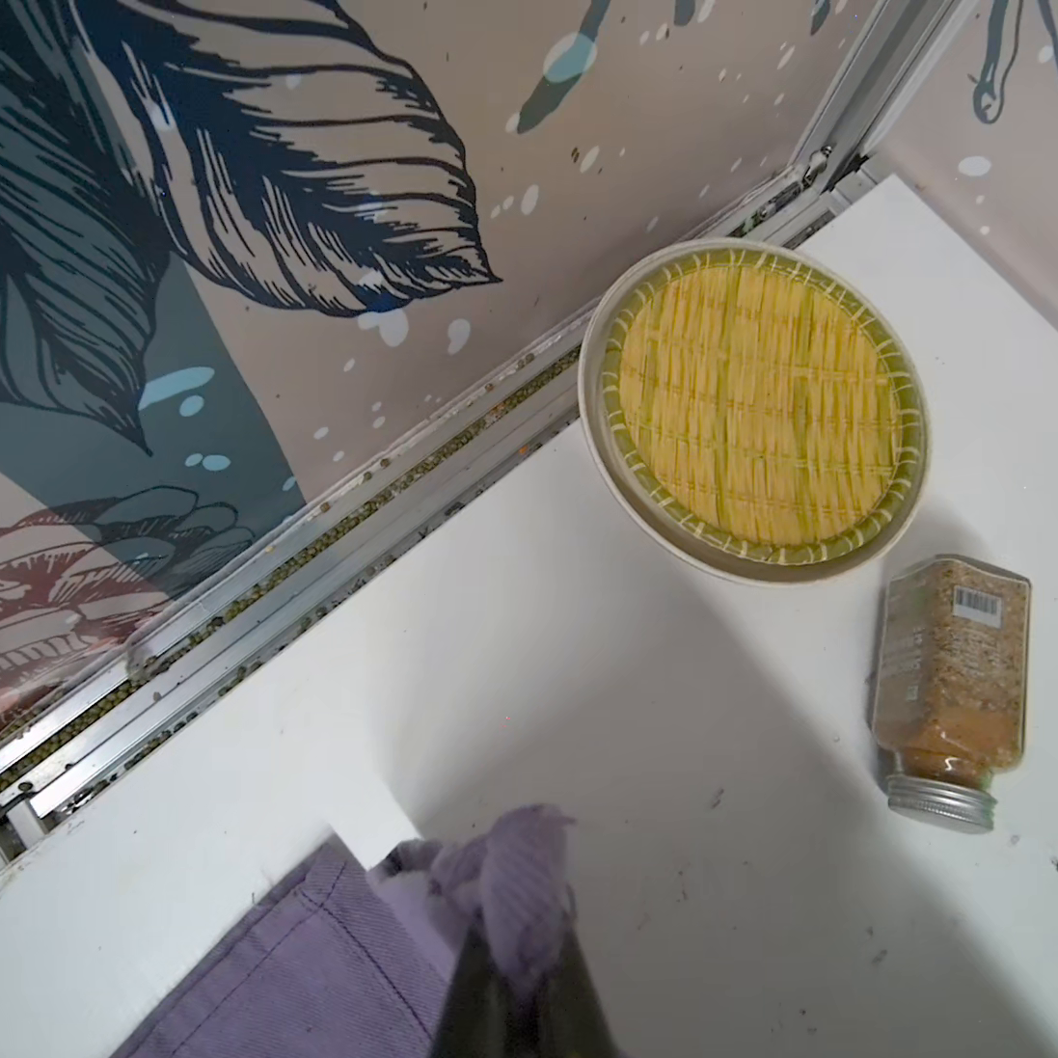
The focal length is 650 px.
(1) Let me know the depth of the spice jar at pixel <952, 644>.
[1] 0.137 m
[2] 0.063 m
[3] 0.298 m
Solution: 3
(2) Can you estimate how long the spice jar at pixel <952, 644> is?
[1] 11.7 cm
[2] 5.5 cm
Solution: 1
